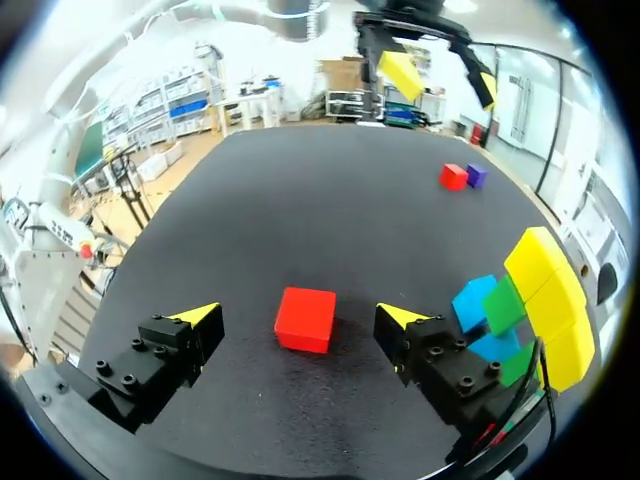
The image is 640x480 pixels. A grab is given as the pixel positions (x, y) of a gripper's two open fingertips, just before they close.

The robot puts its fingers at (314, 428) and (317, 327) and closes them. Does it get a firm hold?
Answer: No

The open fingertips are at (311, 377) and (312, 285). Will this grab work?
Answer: Yes

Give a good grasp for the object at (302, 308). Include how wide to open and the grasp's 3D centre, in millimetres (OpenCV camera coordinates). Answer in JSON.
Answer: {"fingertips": [[265, 321], [347, 329]], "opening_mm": 52, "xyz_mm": [-1, 59, 124]}

